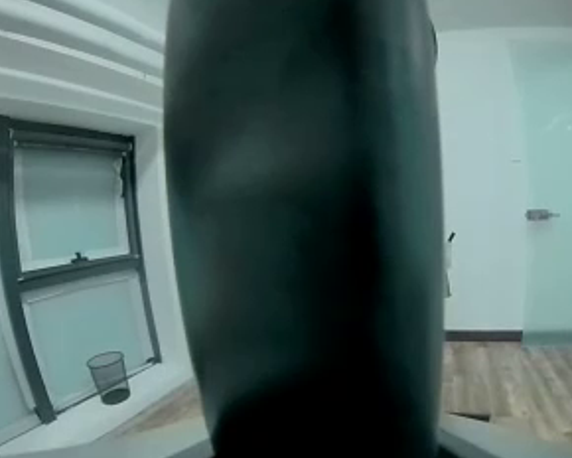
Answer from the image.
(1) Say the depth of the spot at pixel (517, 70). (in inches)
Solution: 67.2
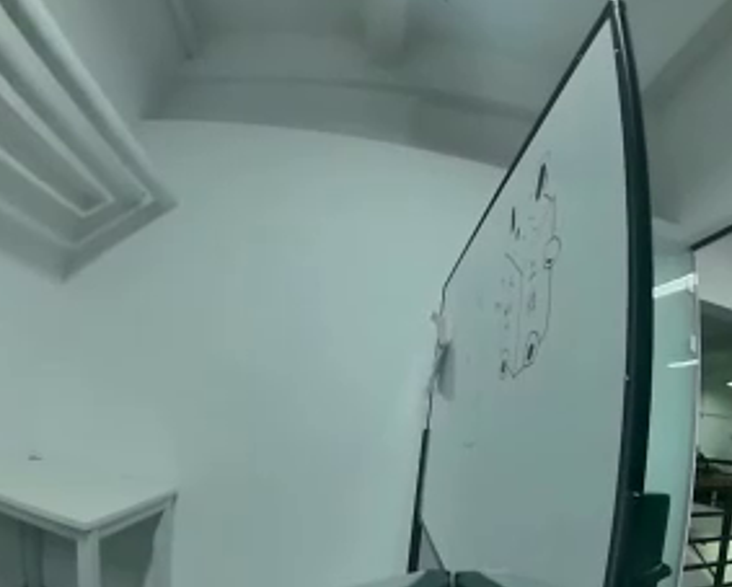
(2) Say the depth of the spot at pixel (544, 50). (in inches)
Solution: 86.7
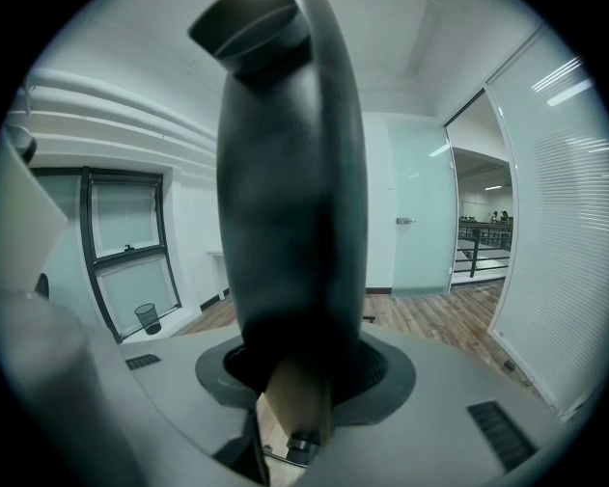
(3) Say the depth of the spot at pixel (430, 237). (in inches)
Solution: 59.6
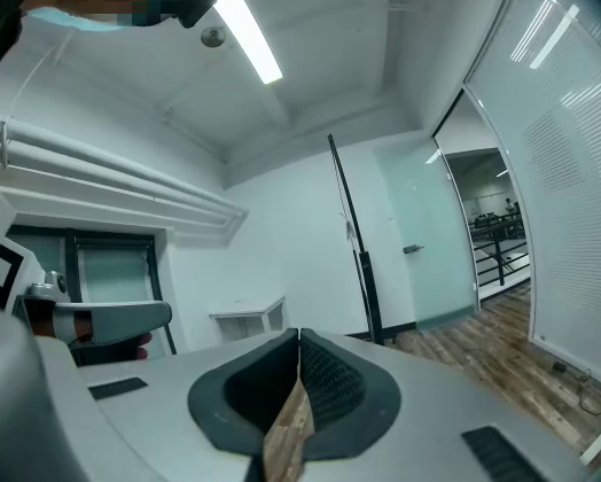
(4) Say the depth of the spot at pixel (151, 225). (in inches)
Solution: 57.6
